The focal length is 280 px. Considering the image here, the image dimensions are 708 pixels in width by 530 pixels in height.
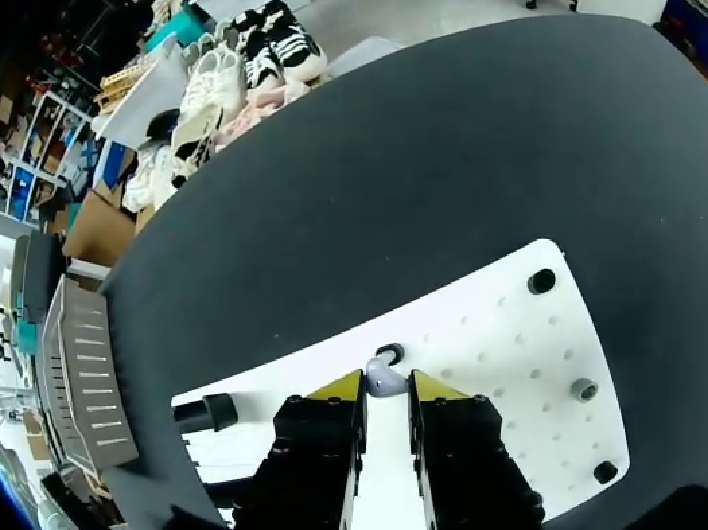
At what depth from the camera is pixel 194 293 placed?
0.665ft

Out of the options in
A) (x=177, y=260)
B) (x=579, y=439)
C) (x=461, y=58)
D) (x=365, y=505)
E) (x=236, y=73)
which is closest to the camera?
(x=579, y=439)

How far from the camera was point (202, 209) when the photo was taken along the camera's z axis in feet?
0.72

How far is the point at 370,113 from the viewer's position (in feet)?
0.59

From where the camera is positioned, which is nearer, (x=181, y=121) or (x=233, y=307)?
(x=233, y=307)

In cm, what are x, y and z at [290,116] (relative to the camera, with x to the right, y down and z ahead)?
(-5.5, -12.1, 20.6)

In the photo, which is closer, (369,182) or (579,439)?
(579,439)

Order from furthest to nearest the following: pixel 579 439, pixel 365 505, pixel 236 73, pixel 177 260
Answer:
1. pixel 236 73
2. pixel 177 260
3. pixel 365 505
4. pixel 579 439

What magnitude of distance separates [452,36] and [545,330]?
238 mm

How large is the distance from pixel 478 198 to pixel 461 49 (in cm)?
14.2

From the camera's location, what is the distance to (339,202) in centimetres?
17.1

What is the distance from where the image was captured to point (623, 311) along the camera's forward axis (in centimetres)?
10.1

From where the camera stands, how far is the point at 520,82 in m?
0.15

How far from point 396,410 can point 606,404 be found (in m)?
0.11

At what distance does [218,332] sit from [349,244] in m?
0.12

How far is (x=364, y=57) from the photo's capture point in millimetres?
1156

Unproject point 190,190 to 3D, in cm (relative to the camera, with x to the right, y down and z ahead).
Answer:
(-15.9, -7.0, 23.4)

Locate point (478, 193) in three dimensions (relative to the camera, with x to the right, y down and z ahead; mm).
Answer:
(68, -40, 143)

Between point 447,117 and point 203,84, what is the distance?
0.73 metres

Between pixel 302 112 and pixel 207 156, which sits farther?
pixel 207 156

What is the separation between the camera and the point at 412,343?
0.436ft

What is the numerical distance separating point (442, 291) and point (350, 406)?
0.242ft

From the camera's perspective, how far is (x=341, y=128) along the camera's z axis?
0.604 ft
